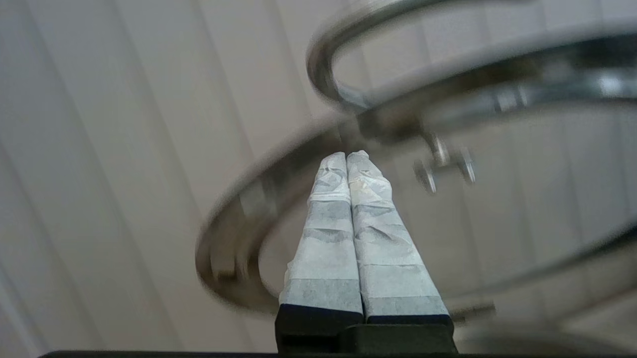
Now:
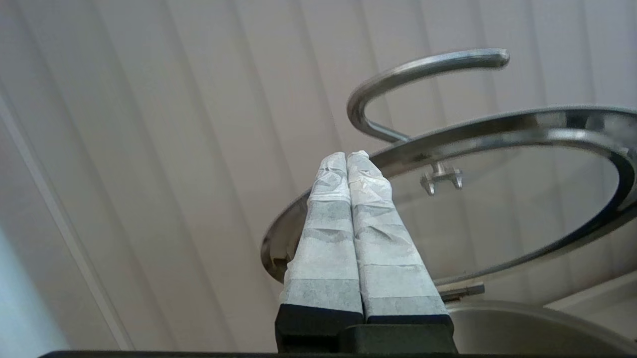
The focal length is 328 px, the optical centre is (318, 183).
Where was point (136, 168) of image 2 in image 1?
[70, 169]
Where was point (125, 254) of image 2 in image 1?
[59, 274]
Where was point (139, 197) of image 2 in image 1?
[75, 203]
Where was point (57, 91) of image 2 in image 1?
out of view
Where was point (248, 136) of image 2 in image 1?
[207, 128]
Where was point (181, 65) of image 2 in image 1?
[123, 43]
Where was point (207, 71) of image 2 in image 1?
[155, 49]
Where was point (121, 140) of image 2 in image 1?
[50, 134]
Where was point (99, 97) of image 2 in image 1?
[19, 82]
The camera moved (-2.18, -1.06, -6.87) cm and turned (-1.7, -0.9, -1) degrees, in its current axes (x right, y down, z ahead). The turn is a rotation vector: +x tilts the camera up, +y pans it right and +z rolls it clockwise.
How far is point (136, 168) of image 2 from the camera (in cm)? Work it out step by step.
Same point in image 1: (70, 169)
Lens distortion: small
With the camera's turn undone = (70, 169) rotated by (1.7, 0.9, 1) degrees = (78, 155)
Disparity in x = 78 − 136 = -58 px
Pixels from centre = 78 − 318 = -240 px
Depth = (focal length × move right − pixels from centre × move ahead) ÷ disparity = (328 × (-2.18) − (-240) × (-6.87)) ÷ (-58) = (-715.04 − 1648.8) ÷ (-58) = -2363.84 ÷ (-58) = 40.8 cm
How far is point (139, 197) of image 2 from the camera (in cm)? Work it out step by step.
Same point in image 1: (75, 203)
Lens distortion: small
With the camera's turn undone = (75, 203) rotated by (1.7, 0.9, 1) degrees = (83, 189)
Disparity in x = 83 − 139 = -56 px
Pixels from centre = 83 − 318 = -235 px
Depth = (focal length × move right − pixels from centre × move ahead) ÷ disparity = (328 × (-2.18) − (-235) × (-6.87)) ÷ (-56) = (-715.04 − 1614.45) ÷ (-56) = -2329.49 ÷ (-56) = 41.6 cm
